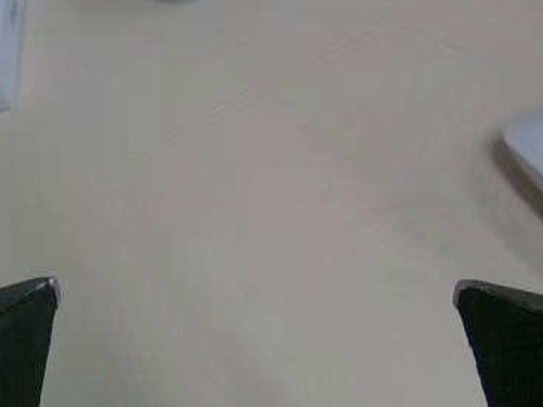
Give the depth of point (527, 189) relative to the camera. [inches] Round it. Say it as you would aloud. eleven inches
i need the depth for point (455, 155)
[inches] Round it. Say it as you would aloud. twelve inches
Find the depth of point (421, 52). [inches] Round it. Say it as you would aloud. fourteen inches
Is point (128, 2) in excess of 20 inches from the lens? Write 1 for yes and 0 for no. 0
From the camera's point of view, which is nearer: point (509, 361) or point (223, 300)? point (509, 361)
